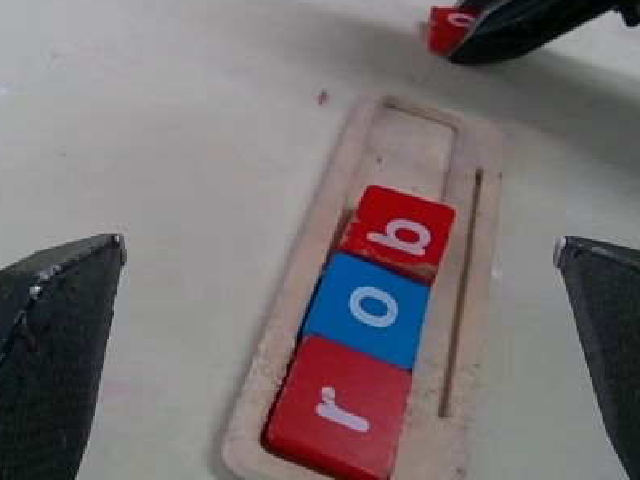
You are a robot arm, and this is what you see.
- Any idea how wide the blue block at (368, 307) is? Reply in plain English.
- My estimate is 3.1 cm.
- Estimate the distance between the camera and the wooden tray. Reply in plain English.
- I'd say 24.0 cm.
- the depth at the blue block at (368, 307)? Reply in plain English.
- Approximately 18.3 cm.
